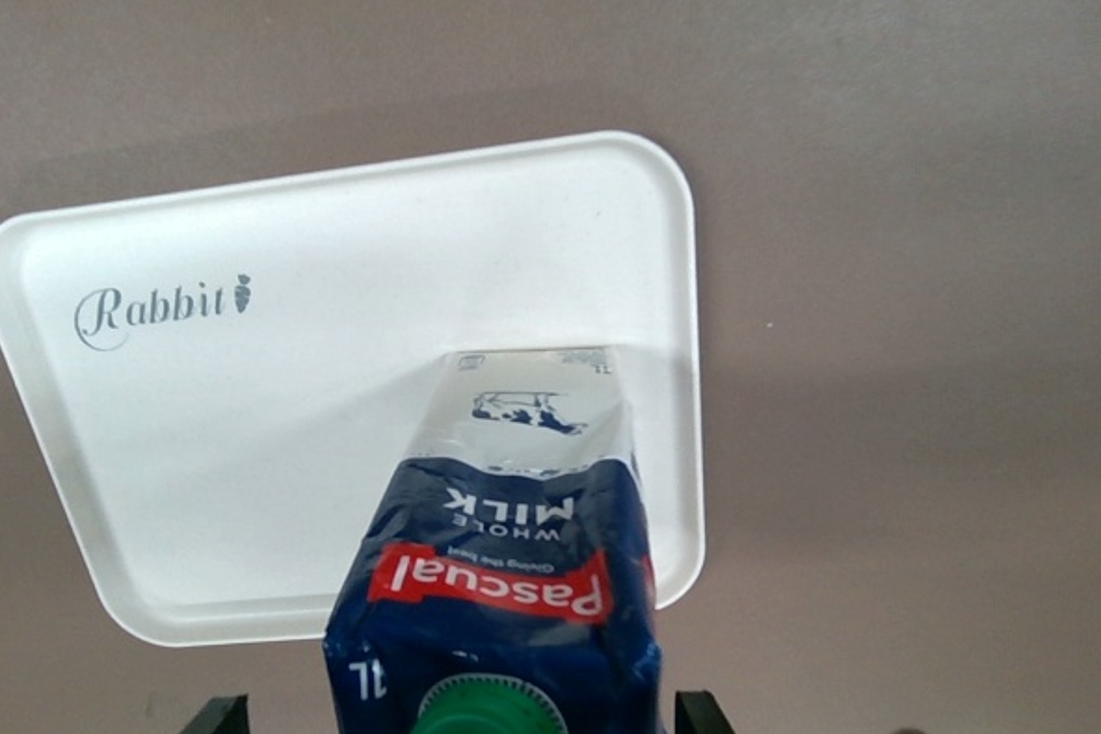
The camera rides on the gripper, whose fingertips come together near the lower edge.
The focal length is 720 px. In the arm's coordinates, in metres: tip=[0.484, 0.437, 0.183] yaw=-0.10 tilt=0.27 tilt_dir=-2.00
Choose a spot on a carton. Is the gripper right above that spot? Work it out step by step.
Carton: pixel (497, 610)
Going straight down, the gripper lands at: (463, 705)
Error right in the image ≈ 0.008 m
Error up in the image ≈ 0.026 m
Image right, in the arm's axes = (cos(yaw), sin(yaw)) = (cos(-0.10), sin(-0.10)) = (0.995, -0.100)
Image up, in the arm's axes = (-sin(yaw), cos(yaw)) = (0.100, 0.995)
Move = error right × image right + error up × image up = 0.008 × (0.995, -0.100) + 0.026 × (0.100, 0.995) = (0.011, 0.025) m
New position = tip + move = (0.484, 0.437) + (0.011, 0.025) = (0.495, 0.462) m
Distance to move = √(0.011² + 0.025²) = 0.027 m
Lined up (within 0.02 m)? 0.027 ≥ 0.02, so no
